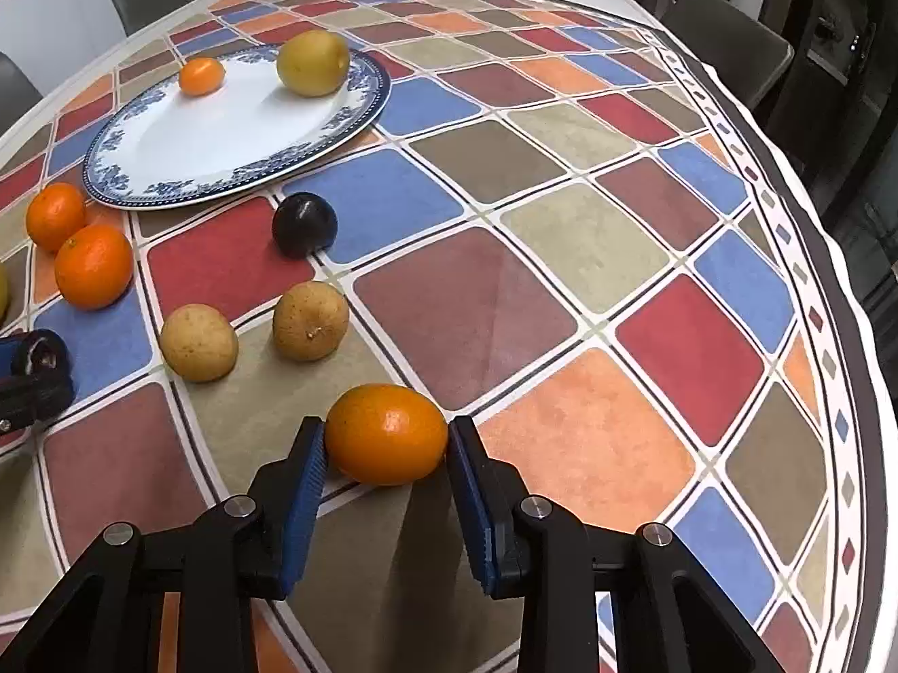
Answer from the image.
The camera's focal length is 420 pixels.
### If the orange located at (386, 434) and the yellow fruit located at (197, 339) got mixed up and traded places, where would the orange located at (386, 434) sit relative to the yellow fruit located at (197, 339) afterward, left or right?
left

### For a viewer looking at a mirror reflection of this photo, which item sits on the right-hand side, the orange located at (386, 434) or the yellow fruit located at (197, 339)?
the yellow fruit

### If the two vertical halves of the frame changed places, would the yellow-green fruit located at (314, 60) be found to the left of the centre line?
no

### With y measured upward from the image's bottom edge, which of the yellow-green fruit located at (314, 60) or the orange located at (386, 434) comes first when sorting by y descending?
the yellow-green fruit

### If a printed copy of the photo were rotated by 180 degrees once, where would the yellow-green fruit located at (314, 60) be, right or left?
right

